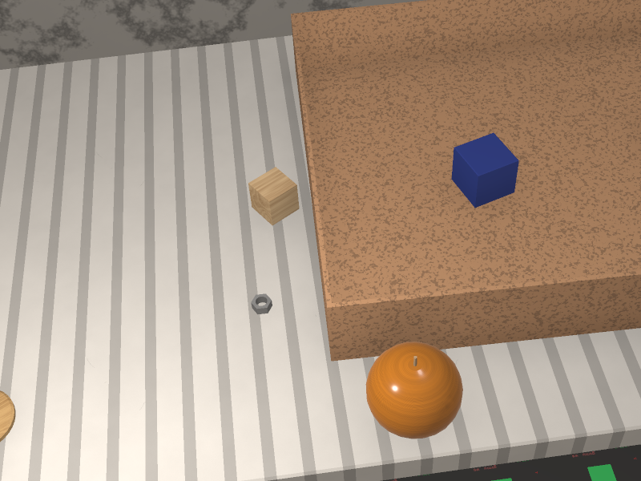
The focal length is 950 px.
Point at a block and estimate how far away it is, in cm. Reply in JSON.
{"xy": [484, 170], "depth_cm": 89.0}
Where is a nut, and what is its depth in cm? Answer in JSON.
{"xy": [260, 300], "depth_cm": 85.7}
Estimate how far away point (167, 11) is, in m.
1.229
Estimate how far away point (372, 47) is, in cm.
106.2
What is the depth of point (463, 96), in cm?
102.9
